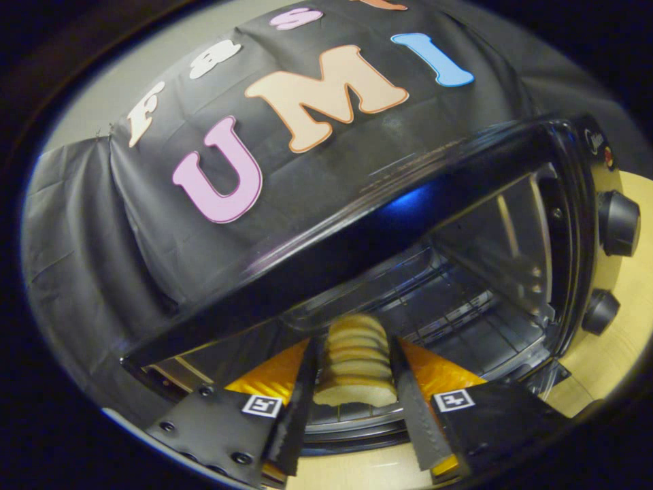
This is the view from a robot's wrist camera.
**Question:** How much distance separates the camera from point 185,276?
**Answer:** 680 millimetres

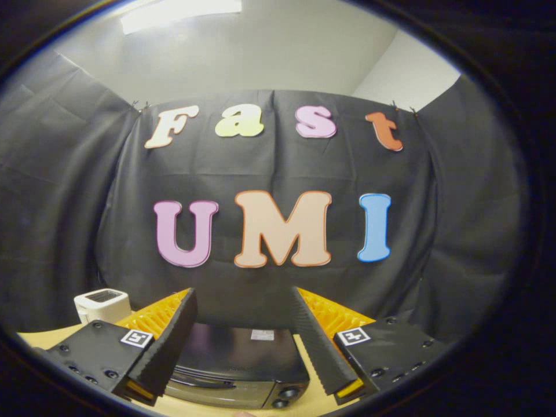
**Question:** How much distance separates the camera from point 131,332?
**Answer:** 48 millimetres

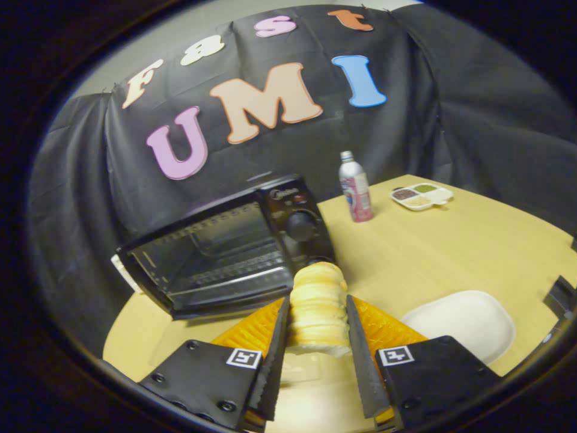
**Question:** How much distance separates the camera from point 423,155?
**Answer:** 648 millimetres

